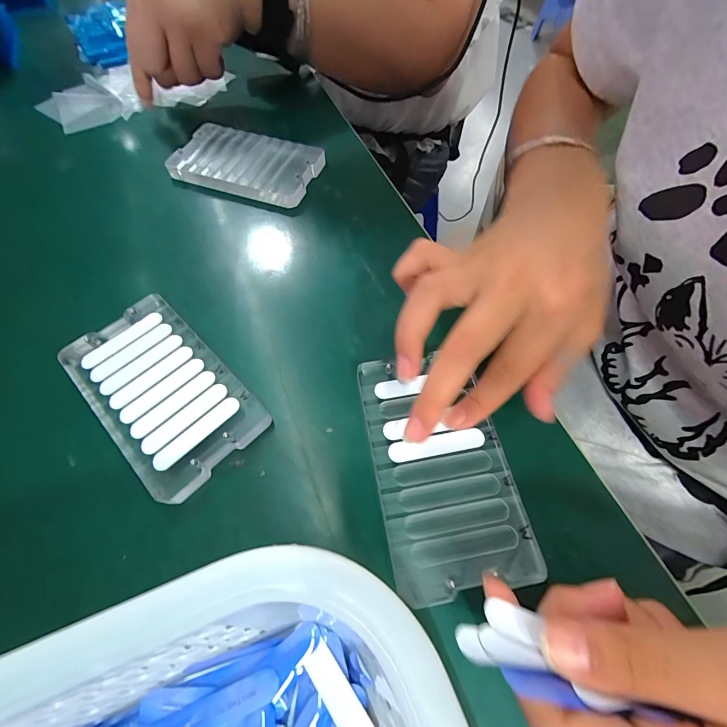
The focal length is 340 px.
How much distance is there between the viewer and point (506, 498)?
171 mm

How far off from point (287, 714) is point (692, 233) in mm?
277

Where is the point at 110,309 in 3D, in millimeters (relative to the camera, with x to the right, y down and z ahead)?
(-212, -46, 287)

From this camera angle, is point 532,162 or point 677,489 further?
point 677,489

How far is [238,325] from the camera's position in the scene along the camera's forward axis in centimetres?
23.3

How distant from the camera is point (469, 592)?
0.153m

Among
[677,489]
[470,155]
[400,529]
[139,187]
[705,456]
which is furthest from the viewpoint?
[470,155]

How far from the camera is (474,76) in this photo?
1.702ft

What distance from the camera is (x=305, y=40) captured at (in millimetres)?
322

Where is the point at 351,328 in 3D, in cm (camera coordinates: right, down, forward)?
(-0.8, -2.3, 22.9)

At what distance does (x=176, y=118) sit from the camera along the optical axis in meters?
0.338

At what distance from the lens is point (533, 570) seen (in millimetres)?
157

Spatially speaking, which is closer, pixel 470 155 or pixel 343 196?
pixel 343 196

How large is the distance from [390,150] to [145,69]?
38.3 centimetres

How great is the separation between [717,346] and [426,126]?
520 mm

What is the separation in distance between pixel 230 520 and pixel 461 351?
0.472 feet

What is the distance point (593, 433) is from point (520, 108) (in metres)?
0.283

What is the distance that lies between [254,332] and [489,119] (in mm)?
1648

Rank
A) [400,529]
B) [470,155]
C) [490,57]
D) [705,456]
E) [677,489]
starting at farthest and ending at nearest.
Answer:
[470,155]
[490,57]
[677,489]
[705,456]
[400,529]

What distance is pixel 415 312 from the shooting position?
159 mm

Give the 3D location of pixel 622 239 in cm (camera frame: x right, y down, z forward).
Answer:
(15.0, -7.2, 19.8)

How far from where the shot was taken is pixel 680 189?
0.171 metres

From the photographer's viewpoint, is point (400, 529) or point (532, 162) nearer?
point (400, 529)
